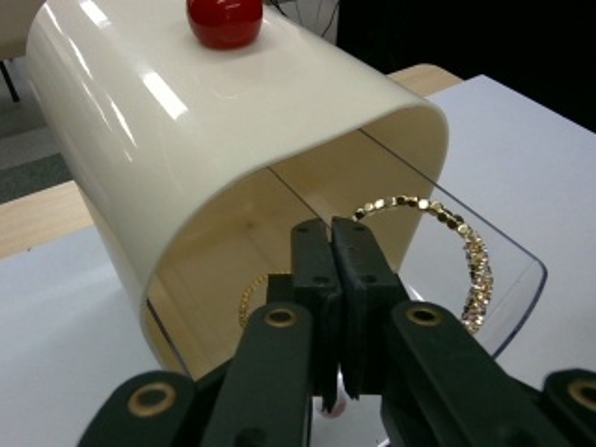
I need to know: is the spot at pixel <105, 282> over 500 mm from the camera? No
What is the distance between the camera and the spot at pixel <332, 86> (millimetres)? 125 mm
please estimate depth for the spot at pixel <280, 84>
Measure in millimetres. 125 mm
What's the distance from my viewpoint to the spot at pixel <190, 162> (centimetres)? 10.4 cm
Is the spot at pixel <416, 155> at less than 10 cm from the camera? No
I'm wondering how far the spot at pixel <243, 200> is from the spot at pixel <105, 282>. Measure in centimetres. 12.9 cm
